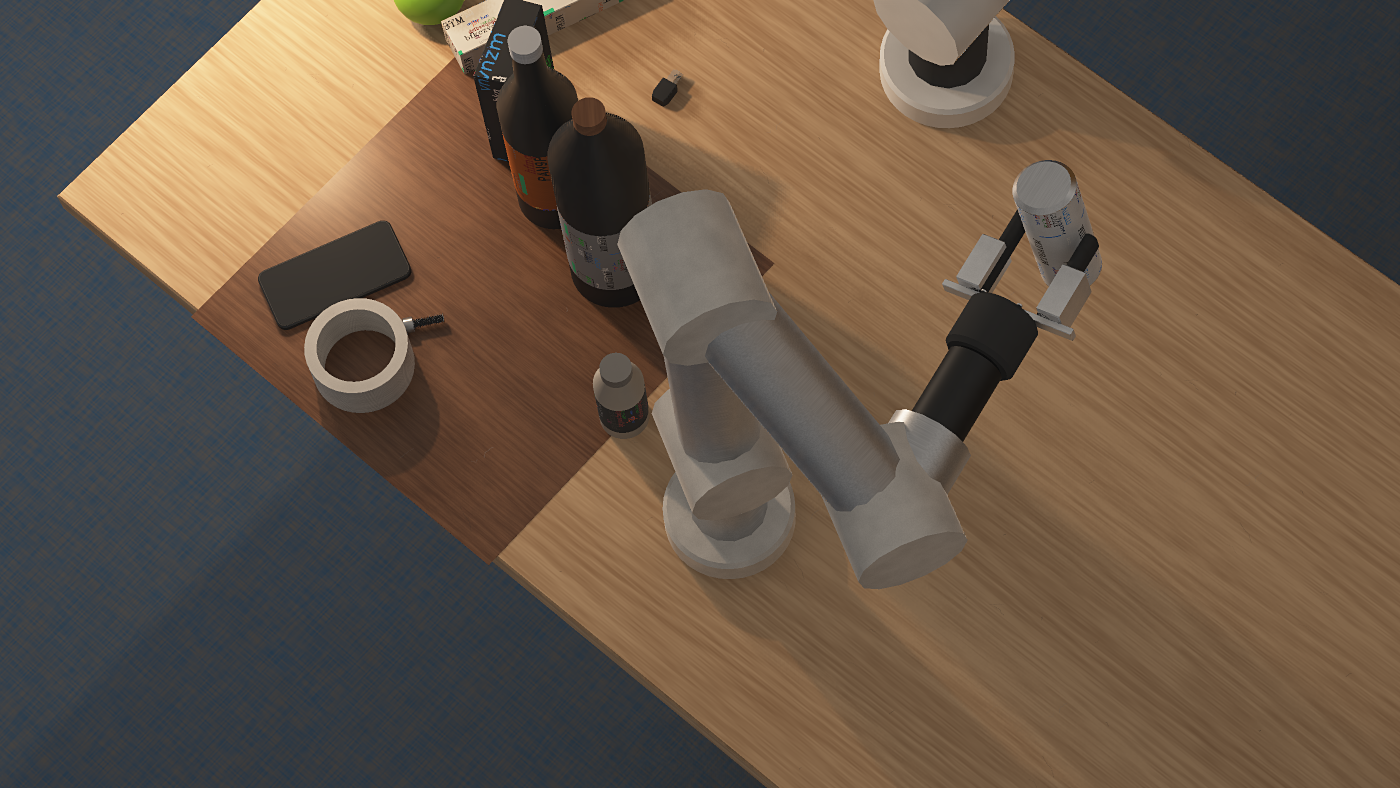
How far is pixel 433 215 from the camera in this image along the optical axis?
2.912m

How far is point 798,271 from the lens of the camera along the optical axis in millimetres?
2868

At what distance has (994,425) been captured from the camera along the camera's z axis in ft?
9.165

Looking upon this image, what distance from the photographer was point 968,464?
109.41 inches

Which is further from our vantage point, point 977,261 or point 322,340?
point 322,340

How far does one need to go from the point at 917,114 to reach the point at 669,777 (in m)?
0.941

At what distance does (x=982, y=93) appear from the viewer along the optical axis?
2.897 metres

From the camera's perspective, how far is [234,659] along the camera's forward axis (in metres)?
3.539

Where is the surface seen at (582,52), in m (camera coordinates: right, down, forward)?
(-0.119, -0.345, 2.978)

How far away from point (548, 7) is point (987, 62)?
0.442 meters

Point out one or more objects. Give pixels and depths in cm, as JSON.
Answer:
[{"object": "bolt", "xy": [421, 322], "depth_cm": 285.5}, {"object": "can", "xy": [1053, 217], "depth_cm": 239.6}]

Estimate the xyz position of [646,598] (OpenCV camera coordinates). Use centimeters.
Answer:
(-5.0, 19.0, 274.2)

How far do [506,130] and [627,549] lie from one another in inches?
16.03

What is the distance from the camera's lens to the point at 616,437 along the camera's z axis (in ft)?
9.207

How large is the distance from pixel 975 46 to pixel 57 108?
149.9 cm

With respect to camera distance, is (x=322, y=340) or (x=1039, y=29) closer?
(x=322, y=340)

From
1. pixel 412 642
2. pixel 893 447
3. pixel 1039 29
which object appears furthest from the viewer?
pixel 1039 29

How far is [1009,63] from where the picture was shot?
2.909 m
